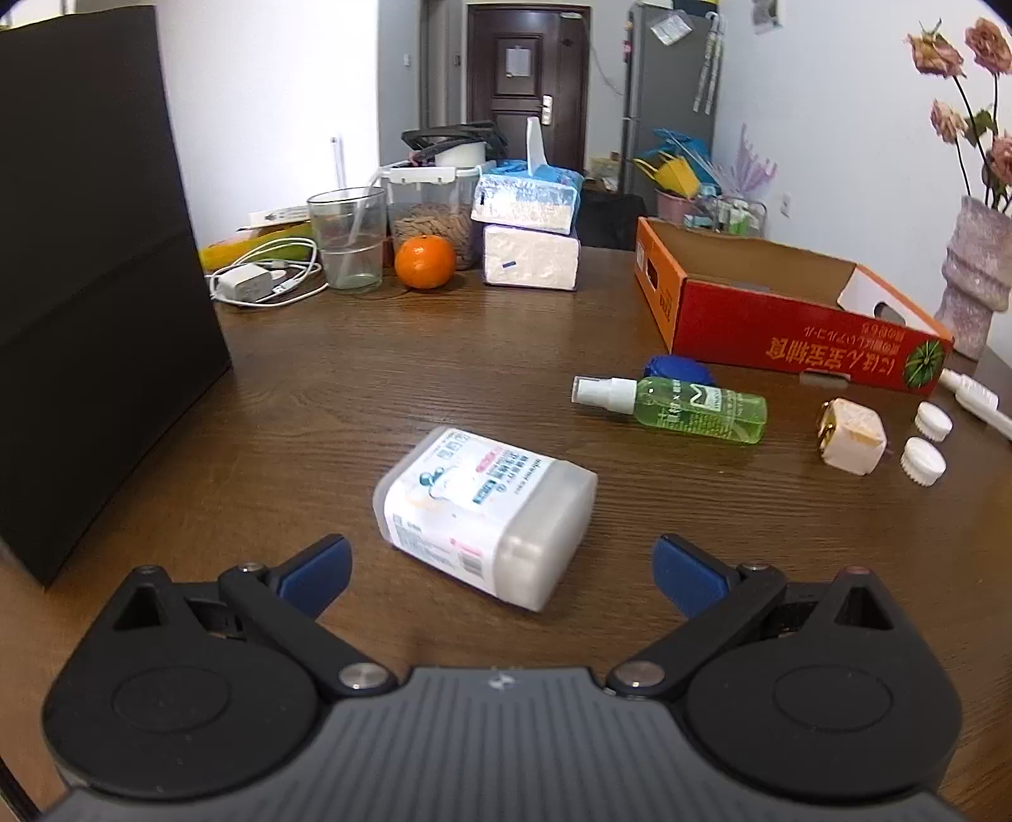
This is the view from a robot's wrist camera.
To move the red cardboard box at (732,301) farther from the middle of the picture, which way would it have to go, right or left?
Right

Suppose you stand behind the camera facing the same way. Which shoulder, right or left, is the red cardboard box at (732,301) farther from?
Left

